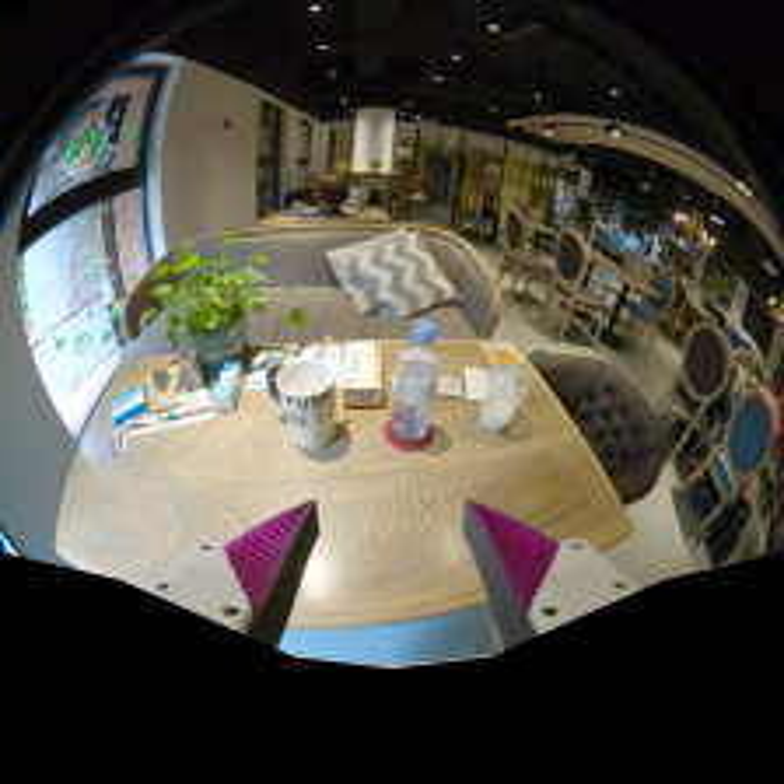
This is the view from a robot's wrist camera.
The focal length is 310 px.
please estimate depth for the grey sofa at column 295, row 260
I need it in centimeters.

About 142.1 centimeters

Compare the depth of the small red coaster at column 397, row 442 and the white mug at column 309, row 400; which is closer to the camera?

The white mug

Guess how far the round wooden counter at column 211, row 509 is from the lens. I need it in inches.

About 15.2 inches

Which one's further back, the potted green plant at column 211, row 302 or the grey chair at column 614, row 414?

The grey chair

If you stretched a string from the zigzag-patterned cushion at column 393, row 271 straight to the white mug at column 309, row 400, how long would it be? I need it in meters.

About 1.044 meters

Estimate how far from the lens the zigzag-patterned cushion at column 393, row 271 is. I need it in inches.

About 51.3 inches

